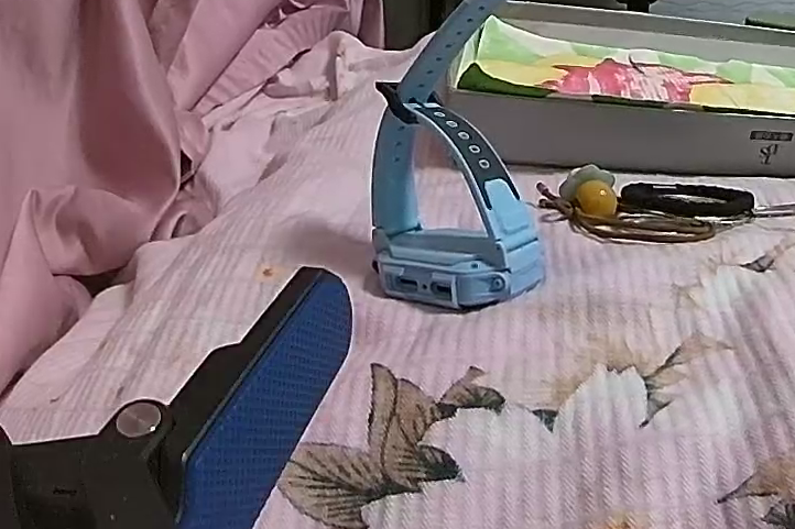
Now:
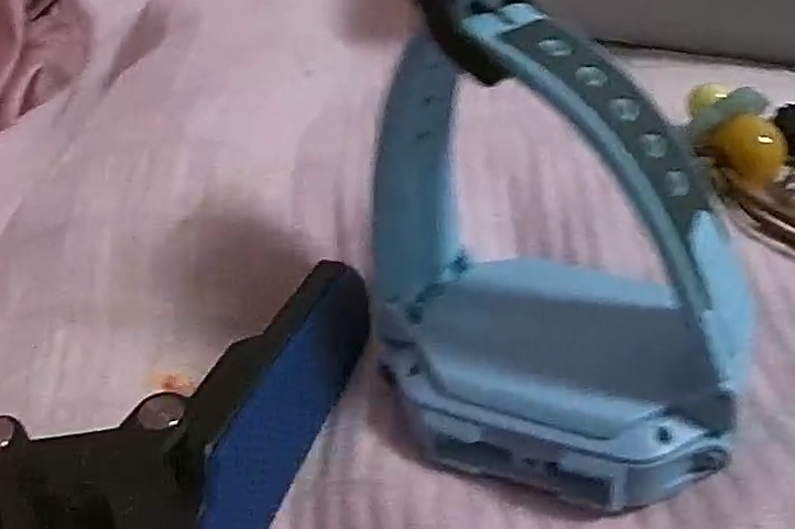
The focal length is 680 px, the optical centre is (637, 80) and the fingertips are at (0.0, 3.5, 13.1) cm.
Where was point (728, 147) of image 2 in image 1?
[580, 198]
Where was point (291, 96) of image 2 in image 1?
[354, 184]
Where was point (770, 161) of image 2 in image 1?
[607, 203]
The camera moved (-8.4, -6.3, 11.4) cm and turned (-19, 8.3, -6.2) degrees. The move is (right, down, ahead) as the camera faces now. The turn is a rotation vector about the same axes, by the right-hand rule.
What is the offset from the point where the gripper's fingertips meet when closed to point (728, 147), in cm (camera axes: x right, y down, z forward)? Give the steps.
Match in image 1: (580, 198)
Lens distortion: small
Without the rotation = (580, 198) rotated by (19, -8.3, 6.2) degrees = (478, -42)
Parallax in x = 478 - 728 = -250 px
Pixels from centre = 478 - 637 = -159 px
Depth = (focal length × move right - pixels from centre × move ahead) / parallax = (680 × (-8.4) - (-159) × 11.4) / (-250) = (-5712 - (-1812.6)) / (-250) = -3899.4 / (-250) = 15.6 cm
Right of the camera = (x - centre x) × depth / focal length = (728 - 637) × 15.6 / 680 = 2.1 cm
Down from the camera = (y - centre y) × depth / focal length = (147 - 80) × 15.6 / 680 = 1.5 cm
Offset = (right, down, depth) - fingertips = (2.1, 1.5, 15.6) - (0.0, 3.5, 13.1) = (2.1, -2.0, 2.5) cm
Would closing now pinch that exact spot? no
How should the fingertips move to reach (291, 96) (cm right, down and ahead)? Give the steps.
Match in image 1: (354, 184)
Lens distortion: significant, but it mostly cancels in the depth
Without the rotation = (354, 184) rotated by (19, -8.3, 6.2) degrees = (227, -84)
Parallax in y = -84 - 96 = -180 px
Pixels from centre = -84 - 80 = -164 px
Depth = (focal length × move down - pixels from centre × move ahead) / parallax = (680 × (-6.3) - (-164) × 11.4) / (-180) = (-4284 - (-1869.6)) / (-180) = -2414.4 / (-180) = 13.4 cm
Right of the camera ≈ -7.5 cm
Down from the camera ≈ 0.4 cm
Offset = (right, down, depth) - fingertips = (-7.5, 0.4, 13.4) - (0.0, 3.5, 13.1) = (-7.5, -3.1, 0.3) cm
Would closing now pinch that exact spot? no
